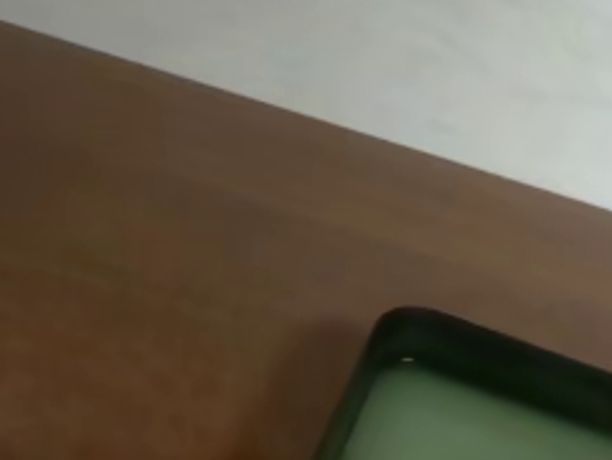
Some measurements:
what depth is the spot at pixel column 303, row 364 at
about 388 millimetres
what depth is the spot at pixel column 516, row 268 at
about 503 millimetres
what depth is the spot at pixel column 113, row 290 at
about 413 millimetres
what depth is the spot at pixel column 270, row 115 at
about 631 millimetres
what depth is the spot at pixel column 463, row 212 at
about 556 millimetres
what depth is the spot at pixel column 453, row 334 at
about 385 millimetres
